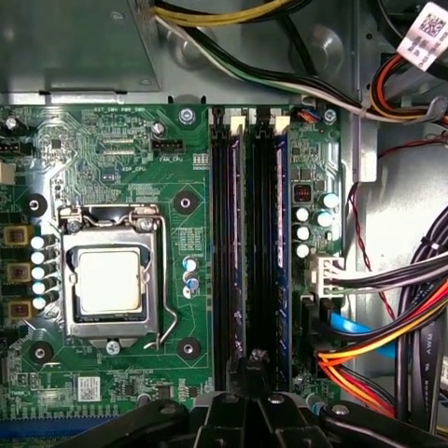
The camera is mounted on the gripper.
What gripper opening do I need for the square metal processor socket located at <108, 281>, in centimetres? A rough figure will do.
My estimate is 3 cm.
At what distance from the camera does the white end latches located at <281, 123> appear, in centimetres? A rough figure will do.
17 cm, roughly.
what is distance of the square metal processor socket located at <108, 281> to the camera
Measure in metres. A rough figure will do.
It's about 0.18 m away.
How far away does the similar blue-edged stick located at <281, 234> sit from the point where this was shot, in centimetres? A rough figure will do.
I'd estimate 17 cm.
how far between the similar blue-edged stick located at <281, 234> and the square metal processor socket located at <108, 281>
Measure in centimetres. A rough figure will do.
My estimate is 9 cm.
